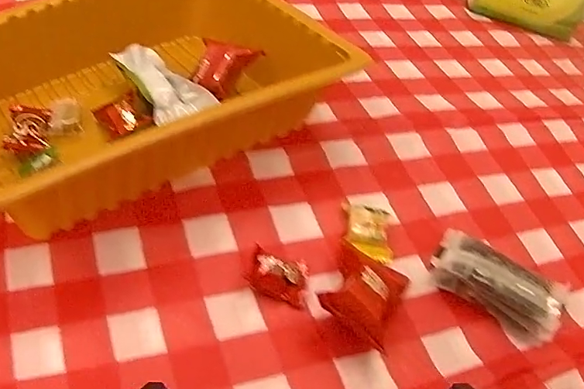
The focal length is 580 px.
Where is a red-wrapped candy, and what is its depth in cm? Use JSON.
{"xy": [278, 277], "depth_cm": 31.8}
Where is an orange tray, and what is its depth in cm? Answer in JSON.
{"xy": [46, 50], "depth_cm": 40.6}
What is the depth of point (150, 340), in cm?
29.8
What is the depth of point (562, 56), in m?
0.604
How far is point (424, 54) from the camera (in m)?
0.539
